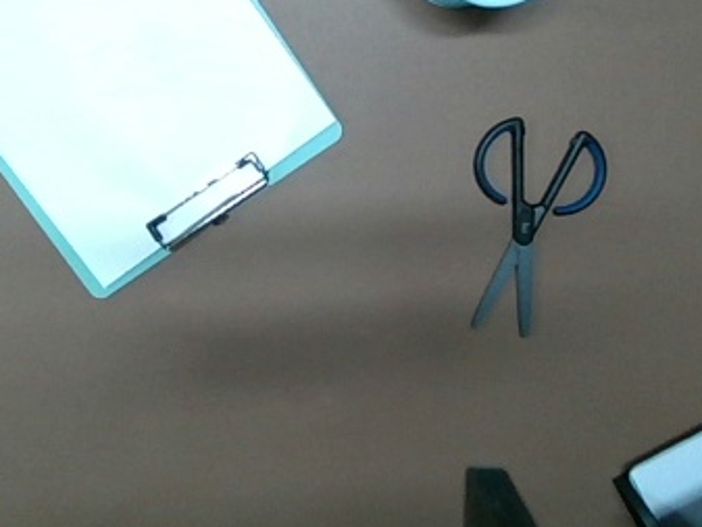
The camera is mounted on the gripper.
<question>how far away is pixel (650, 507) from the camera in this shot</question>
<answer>approximately 64.8cm</answer>
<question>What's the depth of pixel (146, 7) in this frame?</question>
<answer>approximately 54.4cm</answer>
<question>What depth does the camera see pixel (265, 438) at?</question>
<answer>approximately 62.9cm</answer>
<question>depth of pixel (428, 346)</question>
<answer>approximately 62.5cm</answer>
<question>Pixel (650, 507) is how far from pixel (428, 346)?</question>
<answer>approximately 21.0cm</answer>
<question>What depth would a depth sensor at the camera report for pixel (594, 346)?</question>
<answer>approximately 63.7cm</answer>
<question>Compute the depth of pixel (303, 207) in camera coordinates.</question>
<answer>approximately 59.1cm</answer>
